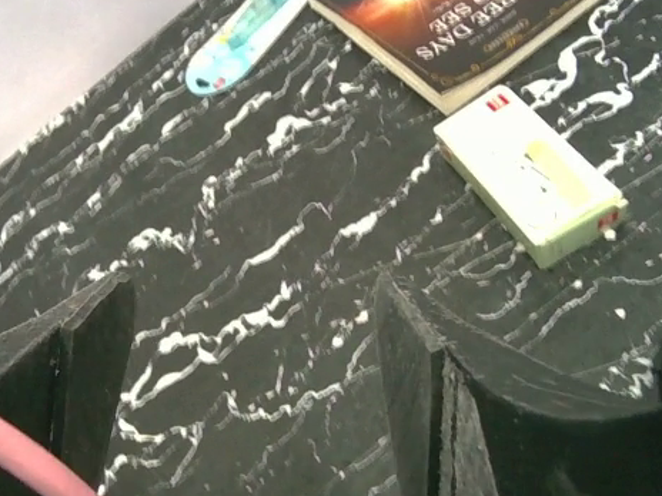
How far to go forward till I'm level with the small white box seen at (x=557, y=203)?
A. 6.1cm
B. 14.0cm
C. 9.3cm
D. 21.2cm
B
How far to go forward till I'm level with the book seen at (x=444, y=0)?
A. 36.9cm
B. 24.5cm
A
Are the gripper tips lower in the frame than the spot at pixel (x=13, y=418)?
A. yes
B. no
B
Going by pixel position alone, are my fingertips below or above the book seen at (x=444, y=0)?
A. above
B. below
B
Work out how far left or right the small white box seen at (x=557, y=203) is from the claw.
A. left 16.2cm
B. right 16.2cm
B
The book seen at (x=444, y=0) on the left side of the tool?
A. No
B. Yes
A
